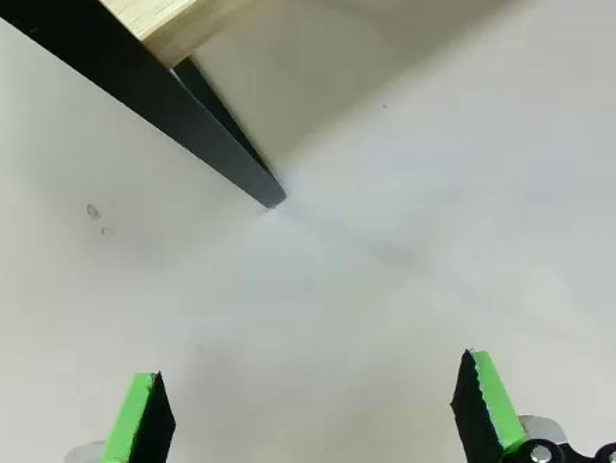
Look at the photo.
### From the camera, how far is the surface at <107, 163>? Tell me briefly.
25.8 cm or so.

### How far is the surface at <11, 263> from where the picture was taken? Tell me briefly.
Somewhere near 25.7 cm.

### Estimate the camera's range to the surface at <30, 301>. Tell me briefly.
25.3 cm or so.

### Roughly how far is the surface at <30, 301> from the surface at <521, 294> in the actual scene? Tell me briefly.
It comes to 25.8 cm.

### From this vantage point, how far off is the surface at <249, 21>? Tell me briefly.
Looks like 26.1 cm.

